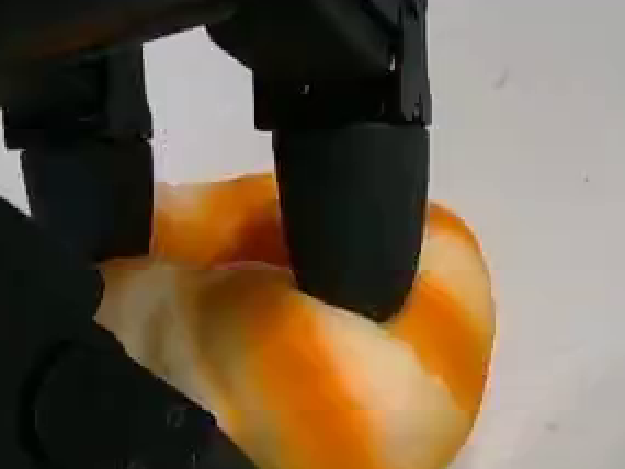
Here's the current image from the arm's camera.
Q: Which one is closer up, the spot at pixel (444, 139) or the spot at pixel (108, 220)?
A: spot at pixel (108, 220)
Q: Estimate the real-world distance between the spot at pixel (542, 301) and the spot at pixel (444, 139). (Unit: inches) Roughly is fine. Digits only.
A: 3
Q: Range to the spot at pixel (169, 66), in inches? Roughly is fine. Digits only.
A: 12
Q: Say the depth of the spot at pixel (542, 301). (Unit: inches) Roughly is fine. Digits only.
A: 10
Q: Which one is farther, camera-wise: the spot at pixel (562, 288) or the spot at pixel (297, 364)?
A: spot at pixel (562, 288)
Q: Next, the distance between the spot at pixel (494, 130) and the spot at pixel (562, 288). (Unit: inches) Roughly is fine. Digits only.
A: 3
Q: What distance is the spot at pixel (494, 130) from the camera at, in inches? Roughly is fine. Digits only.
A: 12
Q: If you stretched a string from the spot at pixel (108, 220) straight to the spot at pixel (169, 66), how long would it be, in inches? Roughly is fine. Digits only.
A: 6
